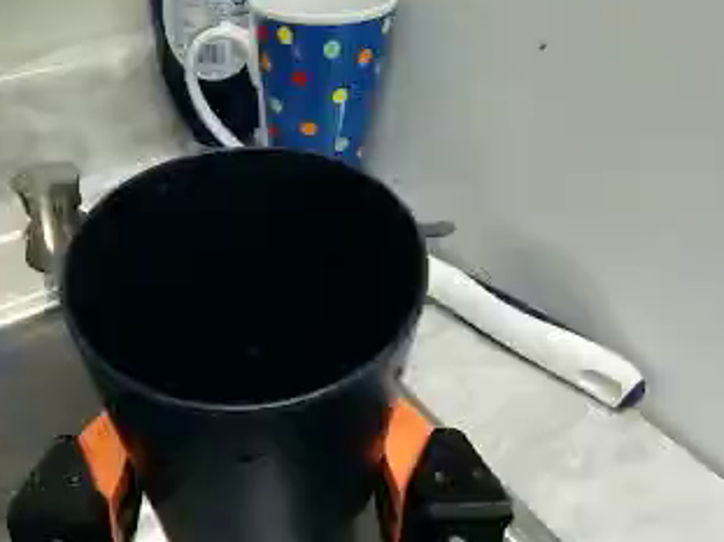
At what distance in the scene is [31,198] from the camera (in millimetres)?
311

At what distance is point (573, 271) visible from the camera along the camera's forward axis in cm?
32.8

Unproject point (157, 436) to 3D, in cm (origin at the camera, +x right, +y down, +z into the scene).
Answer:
(-3.8, 3.1, 9.6)

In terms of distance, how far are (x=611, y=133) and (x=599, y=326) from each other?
10.1cm

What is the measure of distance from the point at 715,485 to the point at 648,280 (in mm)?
100

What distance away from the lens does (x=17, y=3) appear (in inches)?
13.86

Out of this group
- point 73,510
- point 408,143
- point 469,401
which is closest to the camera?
point 73,510

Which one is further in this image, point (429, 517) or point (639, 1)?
point (639, 1)

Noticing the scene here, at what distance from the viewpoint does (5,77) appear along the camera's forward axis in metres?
0.351

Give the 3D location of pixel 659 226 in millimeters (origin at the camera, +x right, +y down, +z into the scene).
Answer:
(133, -19, 286)

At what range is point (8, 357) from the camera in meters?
0.309

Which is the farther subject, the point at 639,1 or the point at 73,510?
the point at 639,1

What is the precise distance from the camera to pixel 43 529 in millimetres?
106

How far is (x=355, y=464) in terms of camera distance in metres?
0.115

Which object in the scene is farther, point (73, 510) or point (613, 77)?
point (613, 77)

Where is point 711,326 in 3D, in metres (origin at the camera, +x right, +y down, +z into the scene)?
(0.154, 0.026, 0.282)

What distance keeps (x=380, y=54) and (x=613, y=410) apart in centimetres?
23.7

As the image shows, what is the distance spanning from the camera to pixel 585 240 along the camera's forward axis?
317 mm

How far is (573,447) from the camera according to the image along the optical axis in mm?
293

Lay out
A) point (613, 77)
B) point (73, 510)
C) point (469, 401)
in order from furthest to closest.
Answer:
point (469, 401), point (613, 77), point (73, 510)

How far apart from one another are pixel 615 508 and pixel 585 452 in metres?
0.029

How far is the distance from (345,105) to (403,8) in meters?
0.070

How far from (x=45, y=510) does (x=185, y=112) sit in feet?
1.192
